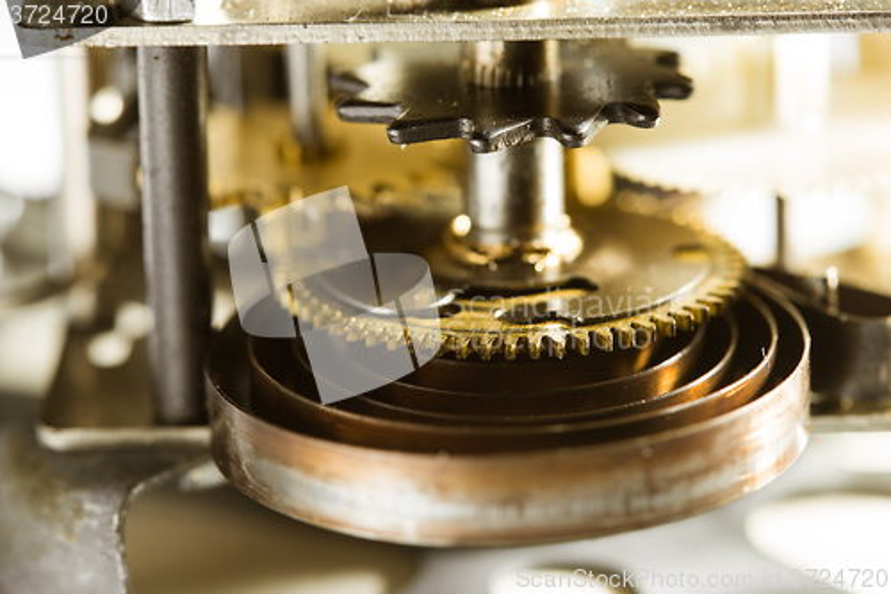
the vertical metal rod at column 177, row 223 real width: 0.5cm
the vertical metal rod at column 177, row 223 z-depth: 17.5cm
the large brass gear at column 555, row 318 depth (from camera): 16.4cm
the large brass gear at column 555, row 318 maximum length: 3.9cm
